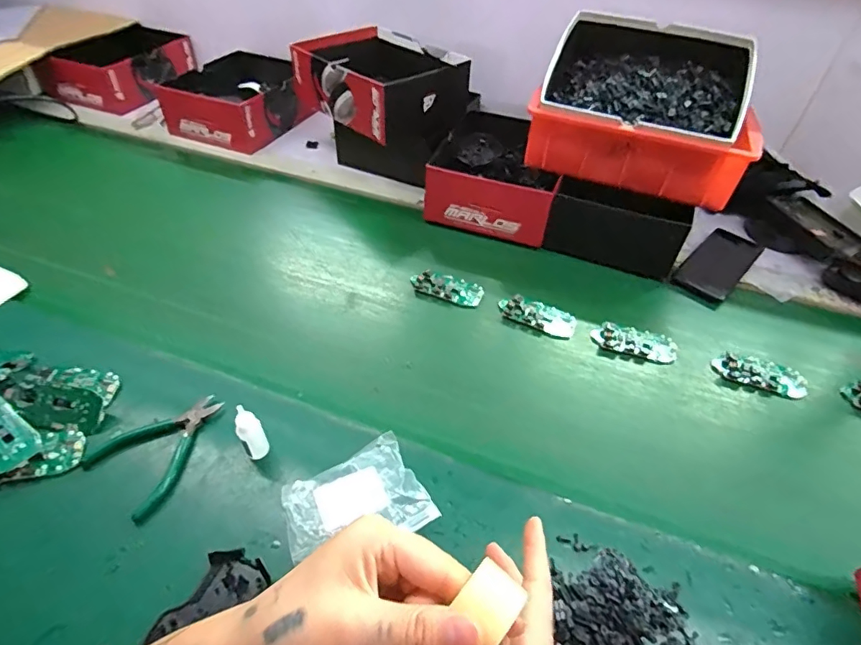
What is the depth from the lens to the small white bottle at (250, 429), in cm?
45.1
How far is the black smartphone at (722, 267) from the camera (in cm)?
71.1
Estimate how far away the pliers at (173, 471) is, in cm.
47.1
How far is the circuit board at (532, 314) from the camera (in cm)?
62.6
